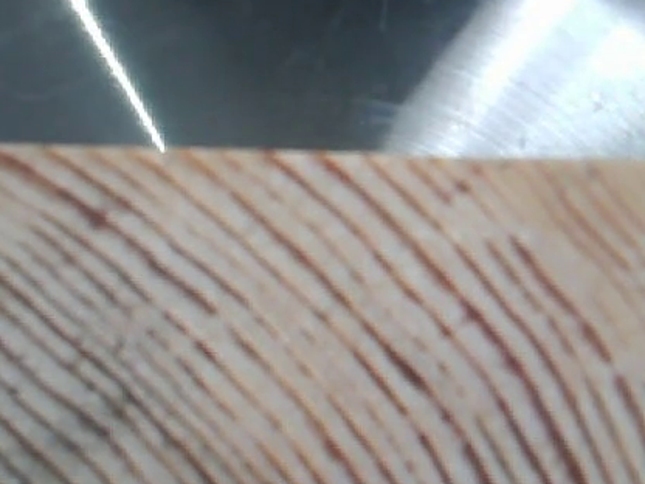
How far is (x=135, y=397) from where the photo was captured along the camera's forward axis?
72 millimetres

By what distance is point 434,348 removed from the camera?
7.3cm

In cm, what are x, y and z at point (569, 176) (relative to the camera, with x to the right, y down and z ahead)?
(2.4, -0.6, 7.4)

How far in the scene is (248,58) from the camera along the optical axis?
15.2cm

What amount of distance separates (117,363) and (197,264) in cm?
1.2

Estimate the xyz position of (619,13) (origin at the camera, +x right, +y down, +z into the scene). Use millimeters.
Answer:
(59, -46, 154)

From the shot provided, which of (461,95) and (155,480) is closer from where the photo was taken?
(155,480)

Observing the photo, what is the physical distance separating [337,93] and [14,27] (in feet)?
0.21

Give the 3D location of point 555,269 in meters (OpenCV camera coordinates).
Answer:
(0.022, 0.003, 0.073)

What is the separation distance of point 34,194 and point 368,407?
3.8 cm

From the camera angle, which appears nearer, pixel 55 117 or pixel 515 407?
pixel 515 407

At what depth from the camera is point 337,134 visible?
5.98 inches

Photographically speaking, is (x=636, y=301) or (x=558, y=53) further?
(x=558, y=53)

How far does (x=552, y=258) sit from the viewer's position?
0.241 ft

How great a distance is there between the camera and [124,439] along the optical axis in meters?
0.07

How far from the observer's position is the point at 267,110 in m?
0.15

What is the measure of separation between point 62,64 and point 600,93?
0.351ft

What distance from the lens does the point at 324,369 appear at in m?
0.07

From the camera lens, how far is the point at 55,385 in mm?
72

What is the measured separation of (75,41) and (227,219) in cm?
9.5

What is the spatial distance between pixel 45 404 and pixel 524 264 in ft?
0.15
